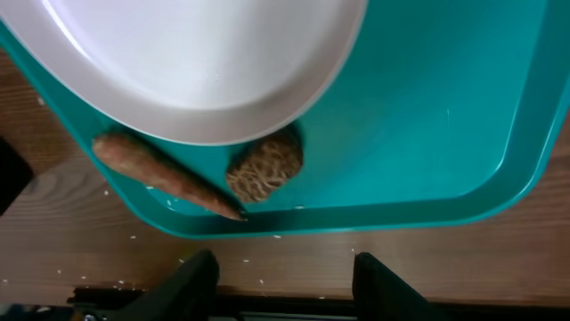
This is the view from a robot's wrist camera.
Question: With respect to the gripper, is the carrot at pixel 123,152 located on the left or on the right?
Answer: left

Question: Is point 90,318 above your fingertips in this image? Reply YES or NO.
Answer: NO

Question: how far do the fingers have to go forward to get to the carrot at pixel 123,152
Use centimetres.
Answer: 11.0 centimetres

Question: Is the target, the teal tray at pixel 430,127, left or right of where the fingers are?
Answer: right

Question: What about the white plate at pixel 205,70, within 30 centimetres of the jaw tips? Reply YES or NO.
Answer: YES

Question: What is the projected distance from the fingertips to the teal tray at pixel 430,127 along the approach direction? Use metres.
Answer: 0.102 metres

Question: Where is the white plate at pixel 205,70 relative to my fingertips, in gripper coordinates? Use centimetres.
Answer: left: 4.7 centimetres, then up: 4.5 centimetres, then forward: 10.7 centimetres

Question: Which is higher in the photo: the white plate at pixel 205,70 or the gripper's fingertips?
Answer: the white plate at pixel 205,70

